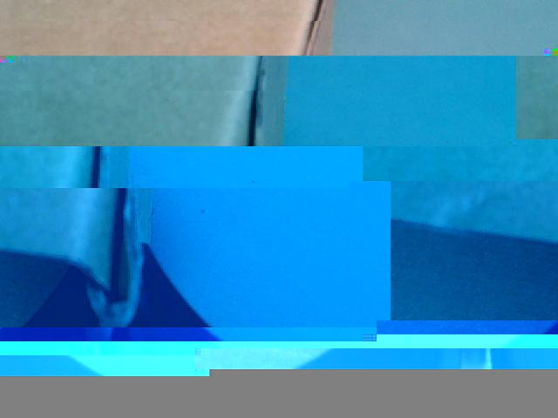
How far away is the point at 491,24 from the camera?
0.336m

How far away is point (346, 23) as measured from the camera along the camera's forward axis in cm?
34.4

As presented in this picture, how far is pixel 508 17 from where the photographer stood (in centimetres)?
33.6

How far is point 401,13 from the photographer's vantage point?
342mm

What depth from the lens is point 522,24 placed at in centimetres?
33.4

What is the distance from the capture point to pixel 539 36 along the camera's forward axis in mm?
330
